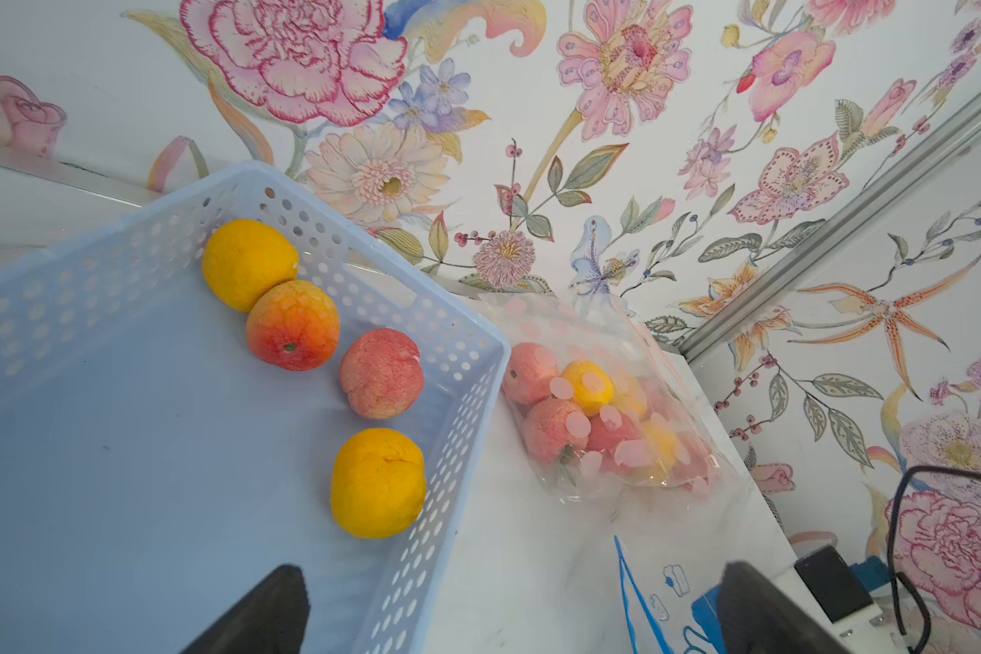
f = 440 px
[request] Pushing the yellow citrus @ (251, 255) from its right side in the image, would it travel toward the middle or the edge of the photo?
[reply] the edge
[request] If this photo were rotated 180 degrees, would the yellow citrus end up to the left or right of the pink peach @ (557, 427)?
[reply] right
